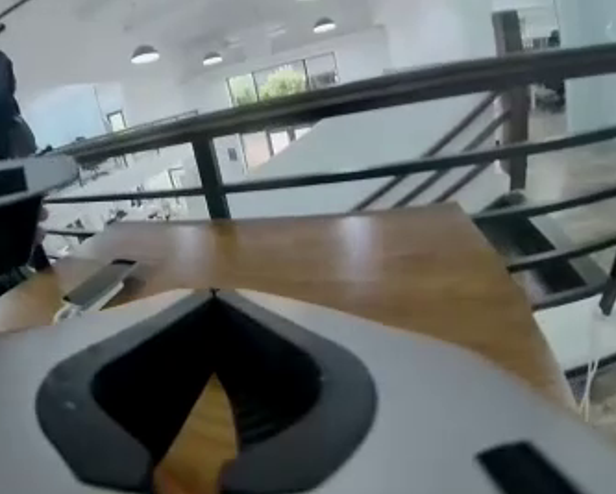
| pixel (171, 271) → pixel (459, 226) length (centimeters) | 57.5 |
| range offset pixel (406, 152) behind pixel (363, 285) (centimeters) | 146.0 |
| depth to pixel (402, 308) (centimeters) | 41.1 |
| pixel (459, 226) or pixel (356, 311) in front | pixel (356, 311) |
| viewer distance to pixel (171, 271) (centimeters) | 54.2 |
